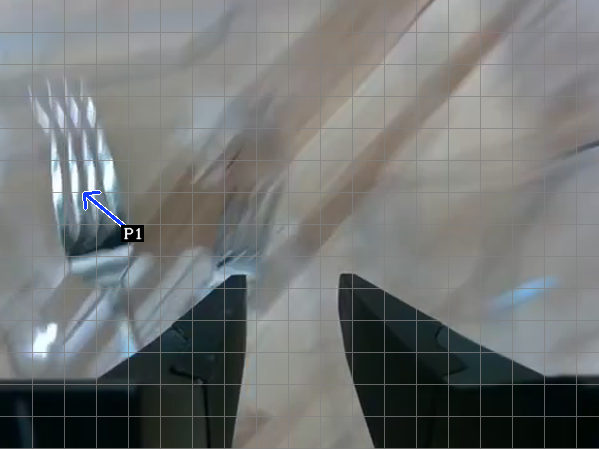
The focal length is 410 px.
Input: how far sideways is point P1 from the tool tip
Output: 91mm left.
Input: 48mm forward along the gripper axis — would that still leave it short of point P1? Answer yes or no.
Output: Yes.
